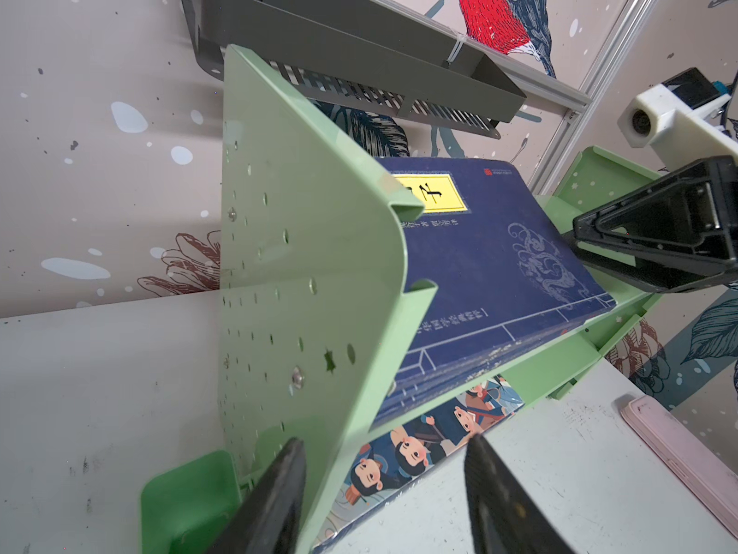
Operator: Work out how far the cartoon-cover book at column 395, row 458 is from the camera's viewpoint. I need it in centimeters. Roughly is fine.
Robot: 24 cm
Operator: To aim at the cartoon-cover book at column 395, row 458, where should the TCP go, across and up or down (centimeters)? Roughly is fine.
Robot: 1 cm right; 14 cm down
